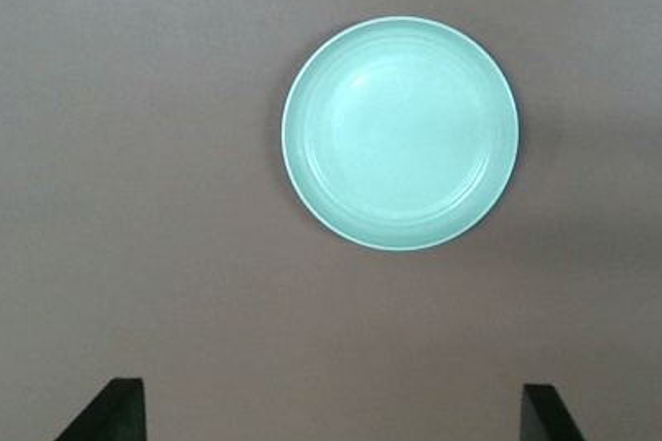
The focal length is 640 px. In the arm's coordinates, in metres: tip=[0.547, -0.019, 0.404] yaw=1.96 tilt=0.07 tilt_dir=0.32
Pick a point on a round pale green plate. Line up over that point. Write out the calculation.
Round pale green plate: at (400, 109)
Going straight down, the gripper lands at: (366, 170)
Error right in the image ≈ 0.031 m
Error up in the image ≈ 0.053 m
Image right, in the arm's axes = (cos(yaw), sin(yaw)) = (cos(1.96), sin(1.96)) = (-0.379, 0.925)
Image up, in the arm's axes = (-sin(yaw), cos(yaw)) = (-0.925, -0.379)
Move = error right * image right + error up * image up = 0.031 * (-0.379, 0.925) + 0.053 * (-0.925, -0.379) = (-0.061, 0.009) m
Target = tip + move = (0.547, -0.019) + (-0.061, 0.009) = (0.486, -0.010) m
Distance to move = sqrt((-0.061)^2 + 0.009^2) = 0.062 m
Lined up already (within 0.02 m)? 0.062 >= 0.02, so no
